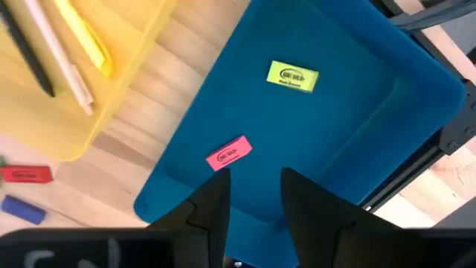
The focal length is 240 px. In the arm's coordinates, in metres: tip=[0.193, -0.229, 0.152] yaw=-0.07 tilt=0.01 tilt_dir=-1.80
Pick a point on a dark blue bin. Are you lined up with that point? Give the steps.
Dark blue bin: pixel (357, 149)
Going straight down, the gripper lands at: (246, 98)
Offset right in the picture ~ 0.125 m
Offset up in the picture ~ -0.057 m
Picture right, in the arm's axes = (cos(yaw), sin(yaw)) = (cos(-0.07), sin(-0.07)) = (0.998, -0.070)
Picture up, in the arm's axes = (-sin(yaw), cos(yaw)) = (0.070, 0.998)
Move = offset right * picture right + offset up * picture up = 0.125 * (0.998, -0.070) + (-0.057) * (0.070, 0.998) = (0.121, -0.066) m
Goal = tip + move = (0.193, -0.229) + (0.121, -0.066) = (0.314, -0.295) m
Distance to move = sqrt(0.121**2 + (-0.066)**2) = 0.138 m
Lined up (within 0.02 m)? 0.138 >= 0.02, so no
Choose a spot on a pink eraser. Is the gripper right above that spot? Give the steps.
Pink eraser: pixel (229, 153)
Going straight down, the gripper lands at: (246, 98)
Offset right in the picture ~ -0.019 m
Offset up in the picture ~ -0.062 m
Picture right, in the arm's axes = (cos(yaw), sin(yaw)) = (cos(-0.07), sin(-0.07)) = (0.998, -0.070)
Picture up, in the arm's axes = (-sin(yaw), cos(yaw)) = (0.070, 0.998)
Move = offset right * picture right + offset up * picture up = -0.019 * (0.998, -0.070) + (-0.062) * (0.070, 0.998) = (-0.023, -0.061) m
Goal = tip + move = (0.193, -0.229) + (-0.023, -0.061) = (0.170, -0.290) m
Distance to move = sqrt((-0.023)**2 + (-0.061)**2) = 0.065 m
Lined up (within 0.02 m)? 0.065 >= 0.02, so no
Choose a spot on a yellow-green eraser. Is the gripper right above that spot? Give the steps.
Yellow-green eraser: pixel (291, 76)
Going straight down, the gripper lands at: (246, 98)
Offset right in the picture ~ 0.044 m
Offset up in the picture ~ 0.023 m
Picture right, in the arm's axes = (cos(yaw), sin(yaw)) = (cos(-0.07), sin(-0.07)) = (0.998, -0.070)
Picture up, in the arm's axes = (-sin(yaw), cos(yaw)) = (0.070, 0.998)
Move = offset right * picture right + offset up * picture up = 0.044 * (0.998, -0.070) + 0.023 * (0.070, 0.998) = (0.046, 0.020) m
Goal = tip + move = (0.193, -0.229) + (0.046, 0.020) = (0.239, -0.209) m
Distance to move = sqrt(0.046**2 + 0.020**2) = 0.050 m
Lined up (within 0.02 m)? 0.050 >= 0.02, so no
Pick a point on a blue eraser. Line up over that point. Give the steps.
Blue eraser: pixel (21, 209)
Going straight down, the gripper lands at: (246, 98)
Offset right in the picture ~ -0.281 m
Offset up in the picture ~ -0.140 m
Picture right, in the arm's axes = (cos(yaw), sin(yaw)) = (cos(-0.07), sin(-0.07)) = (0.998, -0.070)
Picture up, in the arm's axes = (-sin(yaw), cos(yaw)) = (0.070, 0.998)
Move = offset right * picture right + offset up * picture up = -0.281 * (0.998, -0.070) + (-0.140) * (0.070, 0.998) = (-0.290, -0.120) m
Goal = tip + move = (0.193, -0.229) + (-0.290, -0.120) = (-0.097, -0.349) m
Distance to move = sqrt((-0.290)**2 + (-0.120)**2) = 0.314 m
Lined up already (within 0.02 m)? 0.314 >= 0.02, so no
